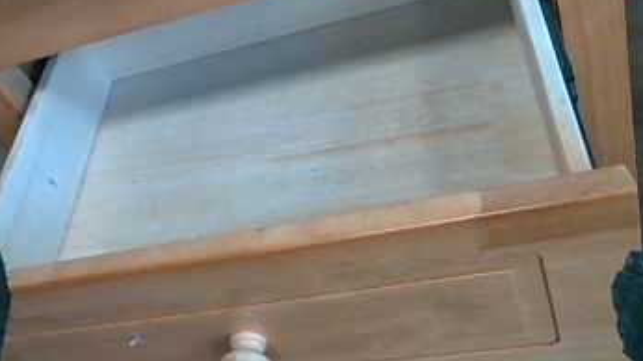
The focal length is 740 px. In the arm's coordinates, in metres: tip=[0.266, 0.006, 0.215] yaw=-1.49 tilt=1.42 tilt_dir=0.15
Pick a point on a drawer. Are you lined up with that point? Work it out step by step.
Drawer: pixel (292, 304)
Going straight down, the gripper lands: below the picture
Gap right in the picture ≈ -0.070 m
Gap up in the picture ≈ 0.146 m
Picture right, in the arm's axes = (cos(yaw), sin(yaw)) = (cos(-1.49), sin(-1.49)) = (0.081, -0.997)
Picture up, in the arm's axes = (-sin(yaw), cos(yaw)) = (0.997, 0.081)
Move = gap right × picture right + gap up × picture up = -0.070 × (0.081, -0.997) + 0.146 × (0.997, 0.081) = (0.140, 0.082) m
Target = tip + move = (0.266, 0.006) + (0.140, 0.082) = (0.406, 0.088) m
Length of the move = √(0.140² + 0.082²) = 0.162 m
Lined up (within 0.02 m)? 0.162 ≥ 0.02, so no
